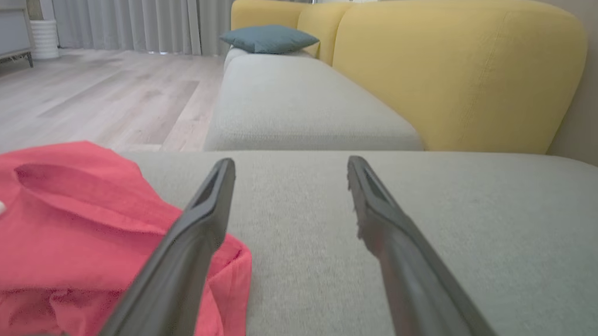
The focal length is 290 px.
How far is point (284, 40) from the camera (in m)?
1.720
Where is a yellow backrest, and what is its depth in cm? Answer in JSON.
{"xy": [470, 62], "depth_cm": 65.4}
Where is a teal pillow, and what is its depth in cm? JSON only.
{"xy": [272, 38], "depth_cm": 169.2}
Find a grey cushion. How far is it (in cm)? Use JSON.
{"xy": [543, 229], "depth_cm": 33.9}
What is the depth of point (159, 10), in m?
3.294
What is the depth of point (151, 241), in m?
0.239
